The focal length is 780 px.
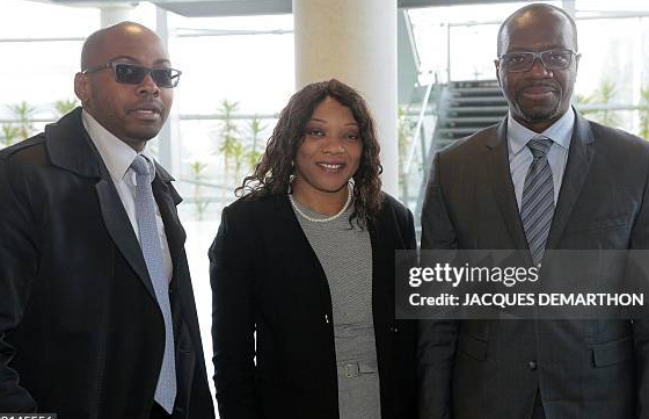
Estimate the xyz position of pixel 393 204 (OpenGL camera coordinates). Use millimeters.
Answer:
(224, 15, -2533)

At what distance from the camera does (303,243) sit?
7.70 ft

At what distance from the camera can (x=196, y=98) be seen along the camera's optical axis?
12.6 m

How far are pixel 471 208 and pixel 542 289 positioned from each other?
1.01 ft

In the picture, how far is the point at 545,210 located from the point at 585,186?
13 cm

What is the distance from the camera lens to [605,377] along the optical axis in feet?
7.15

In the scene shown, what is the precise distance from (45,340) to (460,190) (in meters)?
1.23

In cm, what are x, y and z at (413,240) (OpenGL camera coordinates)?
(29, -10, -252)

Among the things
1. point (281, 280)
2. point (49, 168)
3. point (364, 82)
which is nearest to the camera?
point (49, 168)

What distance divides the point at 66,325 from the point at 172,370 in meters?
0.35

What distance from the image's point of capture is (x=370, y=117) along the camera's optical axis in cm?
245

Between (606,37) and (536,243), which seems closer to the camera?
(536,243)

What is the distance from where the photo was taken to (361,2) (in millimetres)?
4938

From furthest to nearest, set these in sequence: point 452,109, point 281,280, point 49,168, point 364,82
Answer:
point 452,109 → point 364,82 → point 281,280 → point 49,168

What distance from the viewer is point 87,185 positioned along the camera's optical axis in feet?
6.70

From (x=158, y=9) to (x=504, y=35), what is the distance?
1118cm

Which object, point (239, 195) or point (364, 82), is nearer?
point (239, 195)

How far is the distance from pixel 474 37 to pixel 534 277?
9816 millimetres

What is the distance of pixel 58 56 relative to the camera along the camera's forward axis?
40.1 feet

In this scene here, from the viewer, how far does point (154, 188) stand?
2.33 meters

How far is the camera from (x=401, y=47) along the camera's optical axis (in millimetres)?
11385

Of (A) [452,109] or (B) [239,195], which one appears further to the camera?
(A) [452,109]

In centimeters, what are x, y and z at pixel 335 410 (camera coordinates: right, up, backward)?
(3, -59, -229)
